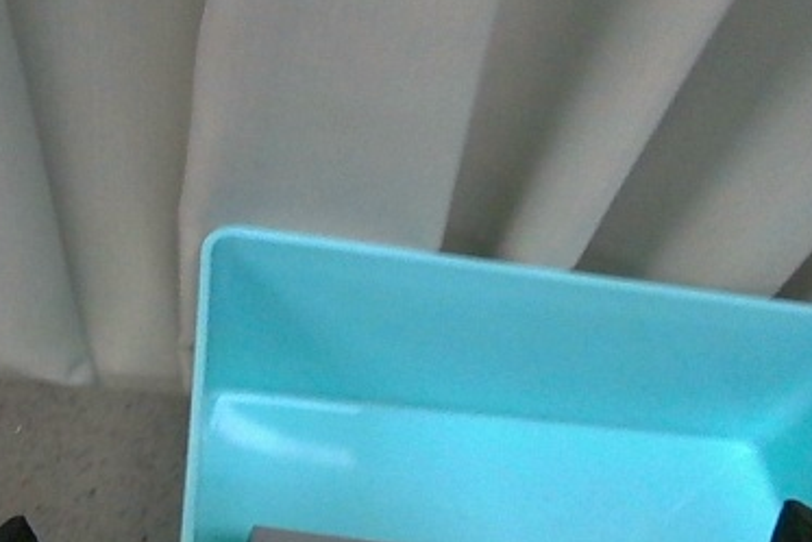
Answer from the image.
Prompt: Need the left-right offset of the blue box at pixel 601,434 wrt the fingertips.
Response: 14.3 centimetres to the right

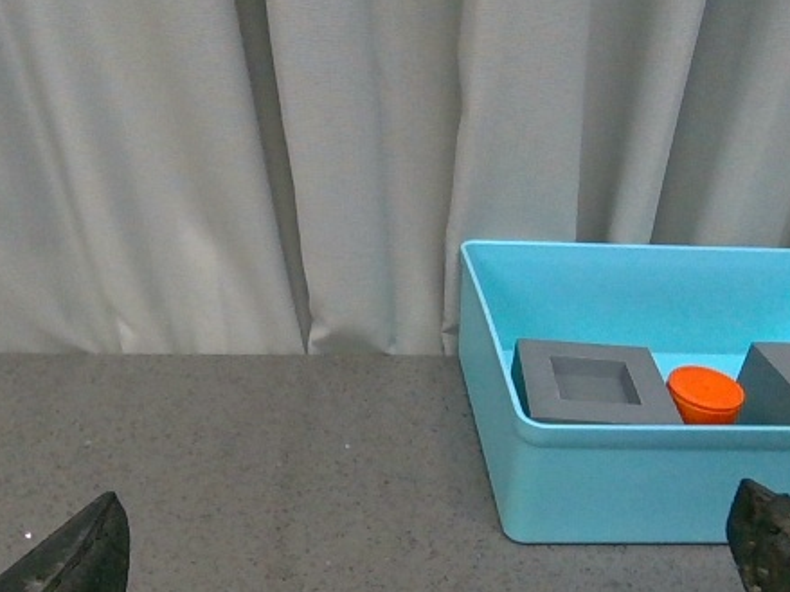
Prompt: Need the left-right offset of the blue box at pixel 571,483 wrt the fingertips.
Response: 11.7 centimetres to the right

